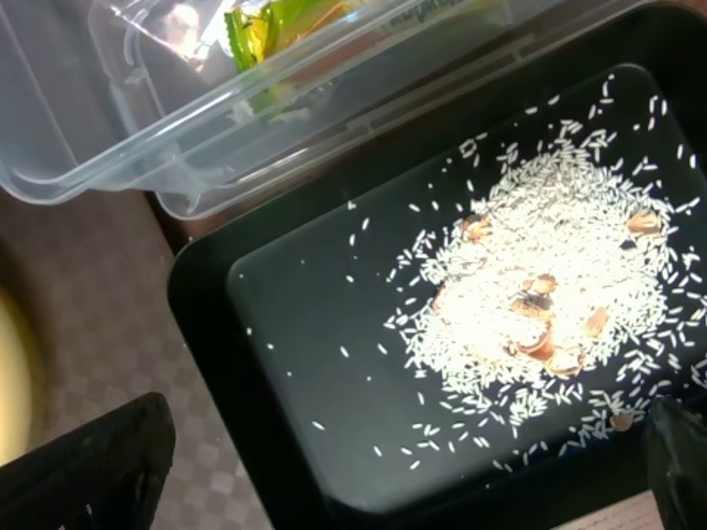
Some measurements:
Q1. Gripper needs to go left or right to reach the black tray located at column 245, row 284?
A1. Left.

Q2. Along the viewing direction, how far away is the black tray?
A2. 10.3 inches.

